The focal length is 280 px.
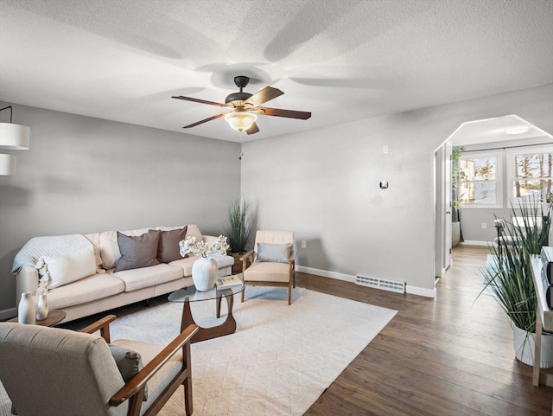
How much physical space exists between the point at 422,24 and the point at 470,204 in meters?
7.01

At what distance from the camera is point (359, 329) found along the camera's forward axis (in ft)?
9.32

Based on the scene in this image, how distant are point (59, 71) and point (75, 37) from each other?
0.74 metres

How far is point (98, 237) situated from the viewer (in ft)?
12.1

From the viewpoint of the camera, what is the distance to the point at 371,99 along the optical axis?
10.9 ft

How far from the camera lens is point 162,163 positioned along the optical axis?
466cm

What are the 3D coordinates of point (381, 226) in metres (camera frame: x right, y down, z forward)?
(1.53, 0.26, 4.12)

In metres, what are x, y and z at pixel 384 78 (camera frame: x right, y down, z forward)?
(1.03, -1.24, 2.71)

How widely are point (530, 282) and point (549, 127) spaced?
177cm

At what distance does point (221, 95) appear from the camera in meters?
3.19

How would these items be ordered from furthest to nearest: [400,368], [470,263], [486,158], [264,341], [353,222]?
[486,158] > [470,263] > [353,222] > [264,341] > [400,368]

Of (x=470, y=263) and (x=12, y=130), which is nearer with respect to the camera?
(x=12, y=130)

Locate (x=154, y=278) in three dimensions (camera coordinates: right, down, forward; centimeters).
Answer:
(-144, 82, 333)

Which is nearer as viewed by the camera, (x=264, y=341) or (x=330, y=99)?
(x=264, y=341)

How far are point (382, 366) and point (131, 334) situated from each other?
7.65 ft

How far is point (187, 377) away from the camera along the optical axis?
1.71 metres

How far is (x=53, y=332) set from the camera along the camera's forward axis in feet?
3.59

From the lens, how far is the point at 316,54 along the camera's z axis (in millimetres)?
2250

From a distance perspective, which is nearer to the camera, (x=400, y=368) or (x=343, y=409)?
(x=343, y=409)

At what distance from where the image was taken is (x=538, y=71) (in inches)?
102

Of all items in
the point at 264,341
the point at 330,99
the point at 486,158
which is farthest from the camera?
the point at 486,158

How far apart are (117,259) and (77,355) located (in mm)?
2942

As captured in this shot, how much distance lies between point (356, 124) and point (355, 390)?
354cm
